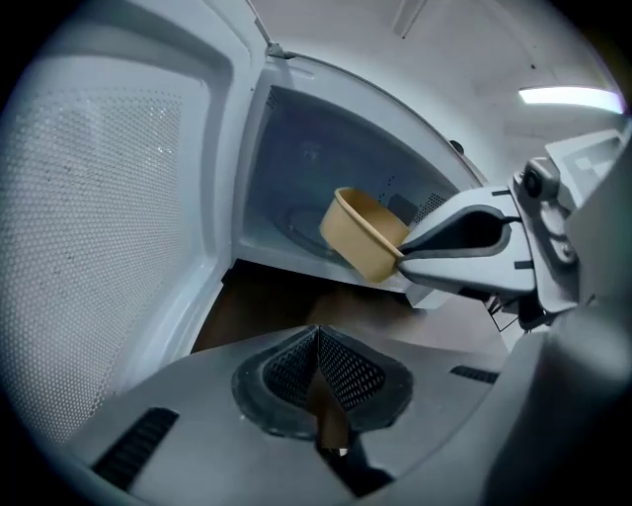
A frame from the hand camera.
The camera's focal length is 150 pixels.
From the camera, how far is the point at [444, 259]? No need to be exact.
0.09 m.
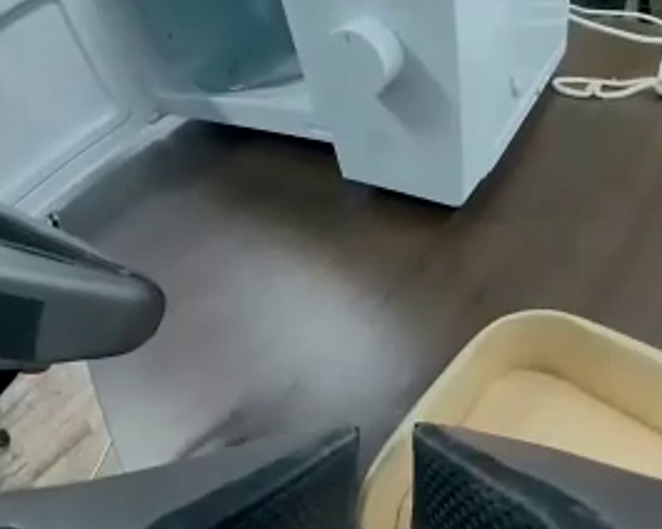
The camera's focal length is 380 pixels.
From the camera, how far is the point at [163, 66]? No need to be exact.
0.43 m.
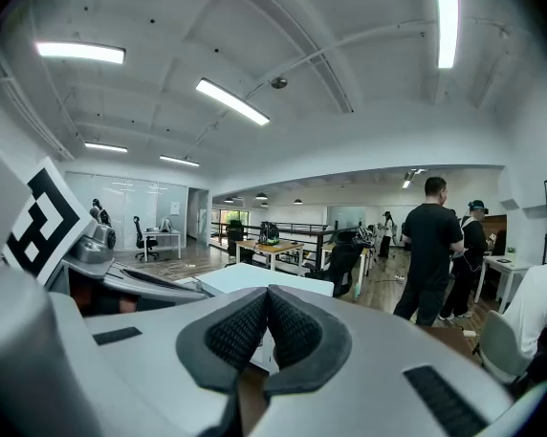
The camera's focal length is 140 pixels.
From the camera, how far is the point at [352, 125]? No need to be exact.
2.23 m.
